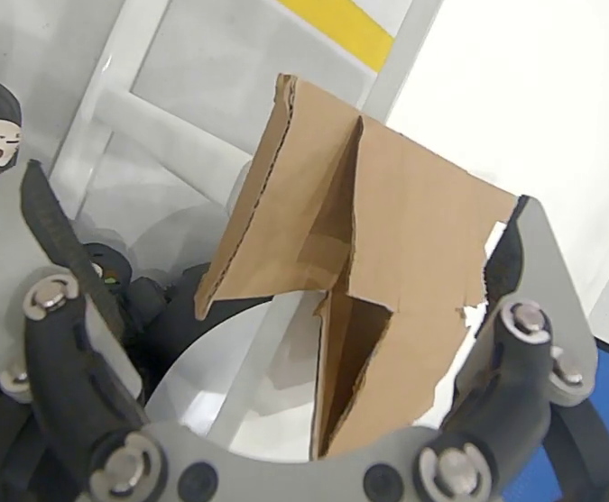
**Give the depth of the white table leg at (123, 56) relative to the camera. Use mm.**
approximately 622 mm

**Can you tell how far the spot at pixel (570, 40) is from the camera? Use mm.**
approximately 261 mm

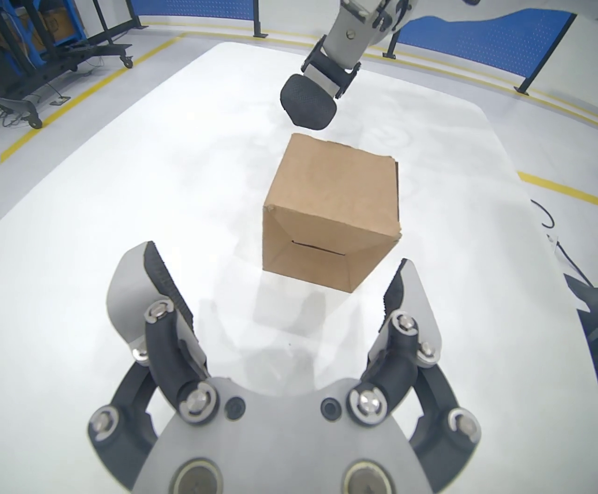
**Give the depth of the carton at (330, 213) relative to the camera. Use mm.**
approximately 130 mm

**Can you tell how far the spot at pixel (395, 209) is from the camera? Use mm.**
approximately 137 mm

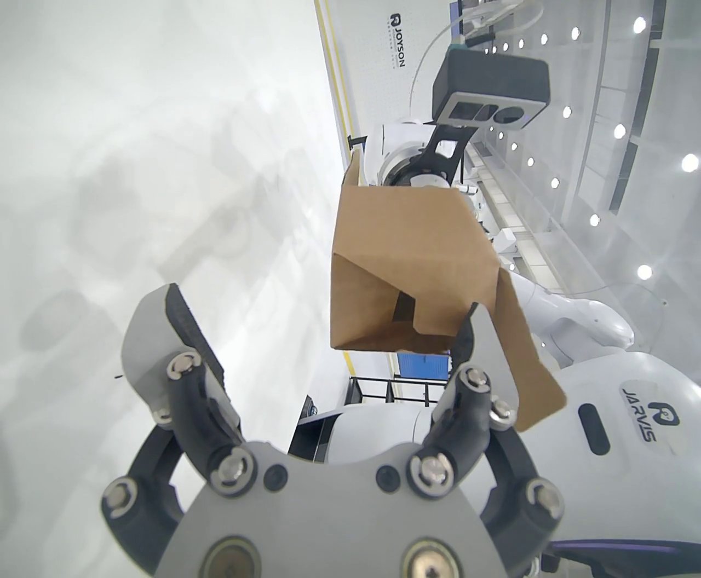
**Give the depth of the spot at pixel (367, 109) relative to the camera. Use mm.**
approximately 2602 mm

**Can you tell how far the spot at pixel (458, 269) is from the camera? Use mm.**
approximately 122 mm

